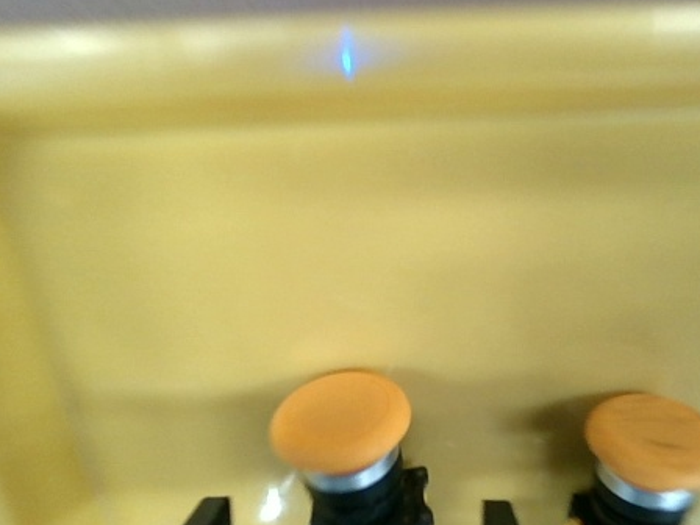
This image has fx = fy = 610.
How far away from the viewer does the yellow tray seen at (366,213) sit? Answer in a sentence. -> The yellow tray seen at (366,213) has a depth from the camera of 166 mm.
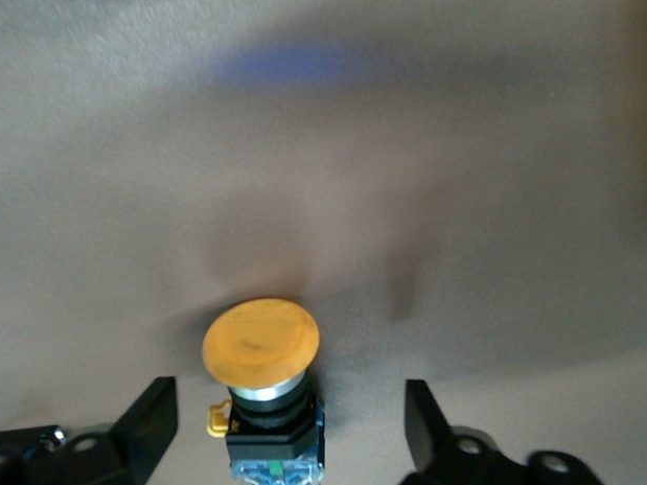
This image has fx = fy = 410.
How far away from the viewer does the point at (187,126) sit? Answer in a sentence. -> The point at (187,126) has a depth from the camera of 123 mm.
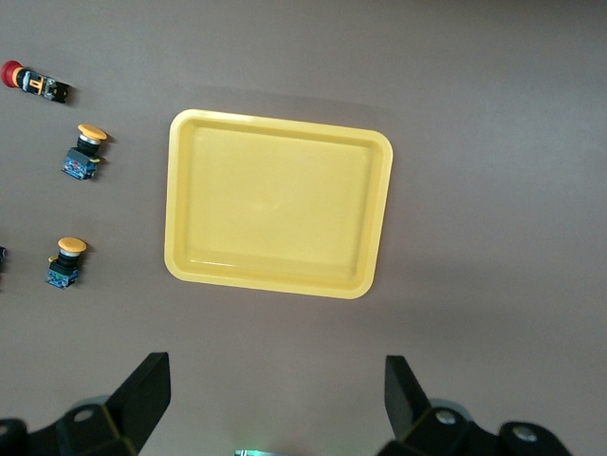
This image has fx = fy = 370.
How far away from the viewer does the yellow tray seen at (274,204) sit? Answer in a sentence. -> The yellow tray seen at (274,204) has a depth from the camera of 592 mm.
